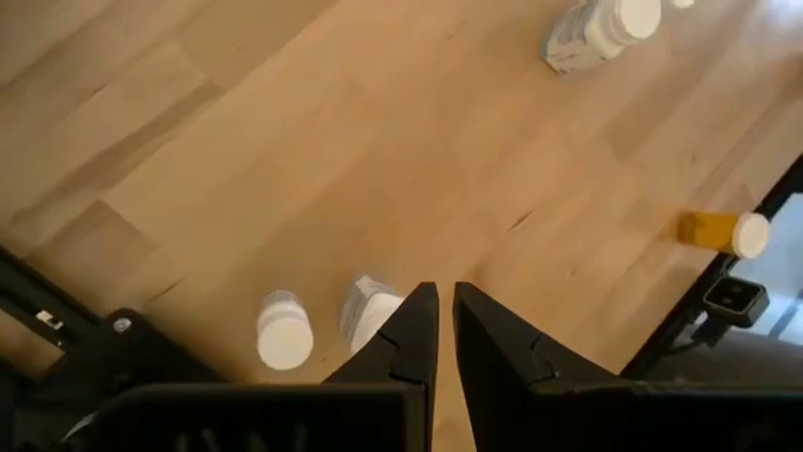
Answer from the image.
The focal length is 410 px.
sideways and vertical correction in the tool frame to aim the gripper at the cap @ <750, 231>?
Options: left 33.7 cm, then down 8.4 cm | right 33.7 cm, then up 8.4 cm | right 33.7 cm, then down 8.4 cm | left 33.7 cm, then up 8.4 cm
right 33.7 cm, then down 8.4 cm
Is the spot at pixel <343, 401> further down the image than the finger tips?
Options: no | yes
yes
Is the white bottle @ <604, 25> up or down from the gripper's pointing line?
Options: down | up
up
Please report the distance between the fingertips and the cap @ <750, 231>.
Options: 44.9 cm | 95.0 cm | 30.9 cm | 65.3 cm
44.9 cm
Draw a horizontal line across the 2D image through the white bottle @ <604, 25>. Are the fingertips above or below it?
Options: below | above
below
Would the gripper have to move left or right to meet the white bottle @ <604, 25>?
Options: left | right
right
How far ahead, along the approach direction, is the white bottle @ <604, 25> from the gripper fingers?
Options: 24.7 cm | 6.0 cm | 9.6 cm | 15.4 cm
24.7 cm
